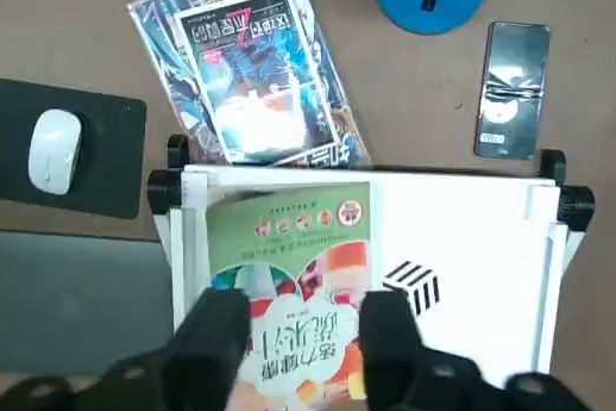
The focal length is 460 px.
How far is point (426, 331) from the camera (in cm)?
51.6
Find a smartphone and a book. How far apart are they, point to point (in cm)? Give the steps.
Smartphone: at (516, 47), depth ≈ 56.8 cm
Book: at (291, 248), depth ≈ 44.6 cm
Gap across the image ≈ 35.0 cm
Depth gap = 56.8 - 44.6 = 12.2 cm
Total distance = √(gap across the image² + depth gap²) = √(35.0² + 12.2²) = 37.1 cm
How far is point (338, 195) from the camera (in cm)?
46.0
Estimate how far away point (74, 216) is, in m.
0.627
